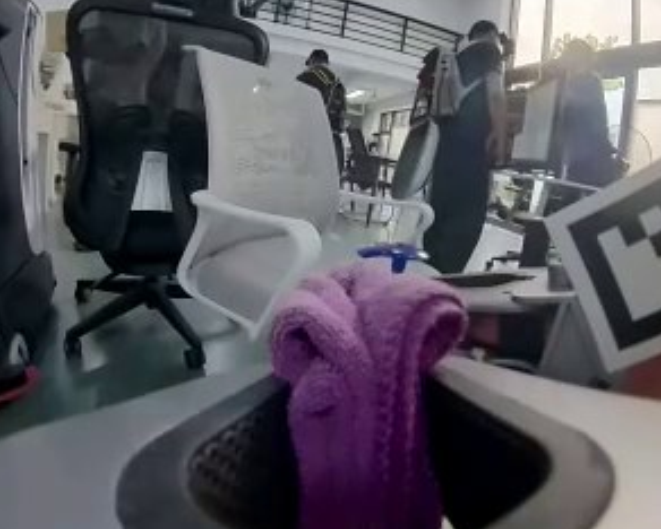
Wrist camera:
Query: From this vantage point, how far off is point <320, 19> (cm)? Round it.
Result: About 488 cm from the camera.
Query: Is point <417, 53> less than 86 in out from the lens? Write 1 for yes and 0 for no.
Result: 0
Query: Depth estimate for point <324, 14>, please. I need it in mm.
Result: The depth is 4824 mm.
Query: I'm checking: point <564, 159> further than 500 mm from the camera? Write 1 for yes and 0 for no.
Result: 1
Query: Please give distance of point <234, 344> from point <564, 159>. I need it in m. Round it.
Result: Approximately 1.55 m.
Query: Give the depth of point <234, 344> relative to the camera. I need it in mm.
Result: Estimated at 1236 mm.
